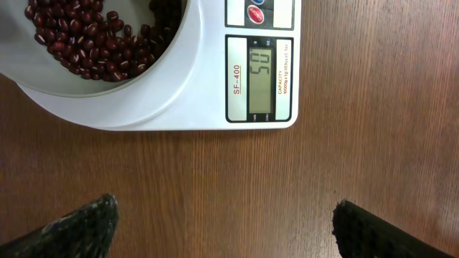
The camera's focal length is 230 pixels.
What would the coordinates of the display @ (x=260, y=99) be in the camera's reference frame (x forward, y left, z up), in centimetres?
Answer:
[19.1, -2.5, 2.4]
